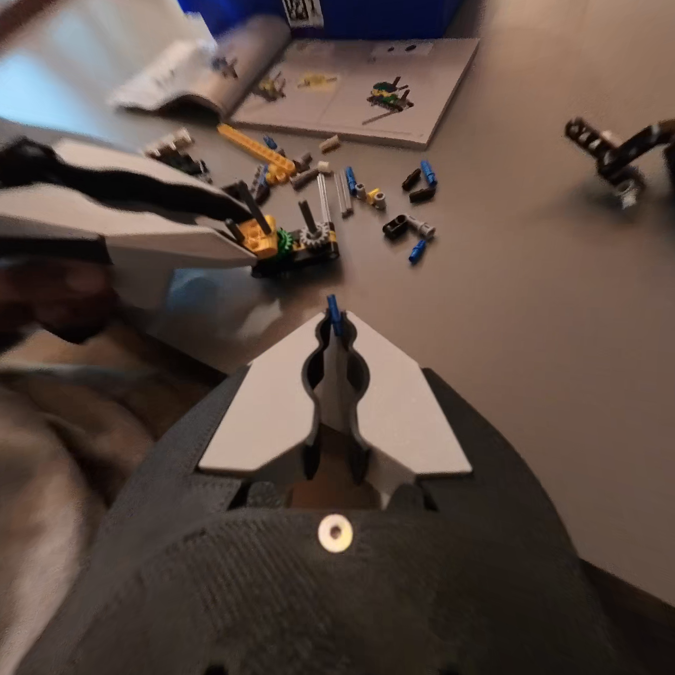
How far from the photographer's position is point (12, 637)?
8.9 cm

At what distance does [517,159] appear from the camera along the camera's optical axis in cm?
18.4

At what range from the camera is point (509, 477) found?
6.2 centimetres

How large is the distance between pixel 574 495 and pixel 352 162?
23.6 centimetres

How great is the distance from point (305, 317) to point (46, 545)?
14.1 centimetres

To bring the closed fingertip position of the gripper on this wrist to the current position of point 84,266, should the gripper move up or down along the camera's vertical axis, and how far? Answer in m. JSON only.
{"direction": "up", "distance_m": 0.020}

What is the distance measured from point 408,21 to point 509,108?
5.18 inches

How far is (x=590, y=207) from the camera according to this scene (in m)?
0.161

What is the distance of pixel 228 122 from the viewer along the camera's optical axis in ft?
0.864

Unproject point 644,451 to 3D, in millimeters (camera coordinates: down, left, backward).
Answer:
(46, -125, -116)

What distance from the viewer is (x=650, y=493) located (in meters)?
0.110

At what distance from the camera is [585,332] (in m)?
0.137

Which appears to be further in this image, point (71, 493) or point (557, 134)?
point (557, 134)

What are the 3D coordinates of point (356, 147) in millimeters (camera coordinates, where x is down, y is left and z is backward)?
(-147, -15, -220)

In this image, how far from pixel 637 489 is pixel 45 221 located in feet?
0.845

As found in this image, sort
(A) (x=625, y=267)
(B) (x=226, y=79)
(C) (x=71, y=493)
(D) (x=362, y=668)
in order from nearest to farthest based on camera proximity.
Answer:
(D) (x=362, y=668) → (C) (x=71, y=493) → (A) (x=625, y=267) → (B) (x=226, y=79)

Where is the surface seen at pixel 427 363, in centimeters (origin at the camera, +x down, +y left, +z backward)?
(1.4, -4.7, -14.6)

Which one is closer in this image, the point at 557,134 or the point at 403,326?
the point at 403,326

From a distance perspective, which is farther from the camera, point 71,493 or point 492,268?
point 492,268

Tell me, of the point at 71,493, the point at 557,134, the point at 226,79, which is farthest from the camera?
the point at 226,79

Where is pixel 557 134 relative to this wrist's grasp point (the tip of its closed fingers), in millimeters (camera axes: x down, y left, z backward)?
(-119, -144, -33)

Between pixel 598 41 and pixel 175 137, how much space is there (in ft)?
1.147

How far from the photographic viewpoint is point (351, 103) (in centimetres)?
23.6

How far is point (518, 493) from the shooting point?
0.196 feet

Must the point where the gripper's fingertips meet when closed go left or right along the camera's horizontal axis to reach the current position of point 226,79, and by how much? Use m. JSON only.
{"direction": "left", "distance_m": 0.102}

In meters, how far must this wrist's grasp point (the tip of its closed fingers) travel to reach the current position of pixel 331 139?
0.157

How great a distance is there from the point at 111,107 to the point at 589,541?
0.543 m
